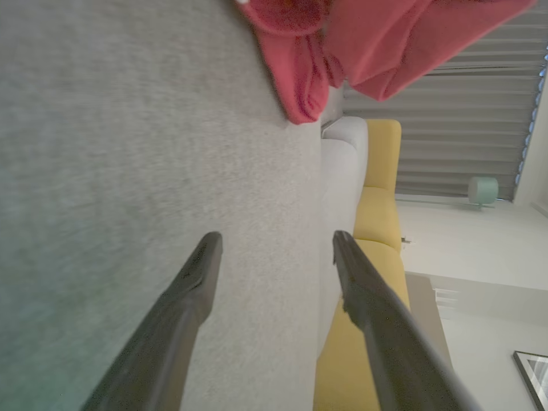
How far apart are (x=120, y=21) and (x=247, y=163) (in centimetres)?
8.7

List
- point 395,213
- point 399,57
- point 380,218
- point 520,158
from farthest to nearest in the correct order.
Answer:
point 520,158
point 395,213
point 380,218
point 399,57

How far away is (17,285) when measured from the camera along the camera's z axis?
6.9 centimetres

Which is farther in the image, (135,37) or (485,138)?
(485,138)

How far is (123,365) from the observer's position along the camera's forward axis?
2.23 inches

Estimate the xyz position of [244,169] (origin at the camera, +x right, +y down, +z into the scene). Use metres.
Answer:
(-0.016, -0.020, 0.157)

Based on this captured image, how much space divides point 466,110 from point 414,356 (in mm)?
3824

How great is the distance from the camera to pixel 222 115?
0.443 ft

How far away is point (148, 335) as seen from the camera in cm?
6.3

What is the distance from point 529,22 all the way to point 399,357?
4.021 m

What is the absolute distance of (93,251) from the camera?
0.086 meters

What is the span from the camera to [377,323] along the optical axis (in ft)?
0.229

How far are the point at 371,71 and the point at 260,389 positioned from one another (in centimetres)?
23.5

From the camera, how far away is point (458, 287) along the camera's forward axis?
71.74 inches

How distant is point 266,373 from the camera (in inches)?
8.35

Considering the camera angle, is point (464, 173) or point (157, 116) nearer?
point (157, 116)

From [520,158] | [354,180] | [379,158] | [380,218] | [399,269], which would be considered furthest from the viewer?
[520,158]

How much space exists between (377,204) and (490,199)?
1.474 meters

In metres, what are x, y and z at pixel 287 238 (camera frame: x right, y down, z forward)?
(0.012, 0.028, 0.235)

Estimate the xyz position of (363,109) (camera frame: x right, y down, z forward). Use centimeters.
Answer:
(107.8, -115.6, 339.7)

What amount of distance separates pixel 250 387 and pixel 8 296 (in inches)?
6.67

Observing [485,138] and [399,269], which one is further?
[485,138]

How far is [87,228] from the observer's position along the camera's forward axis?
0.083 metres
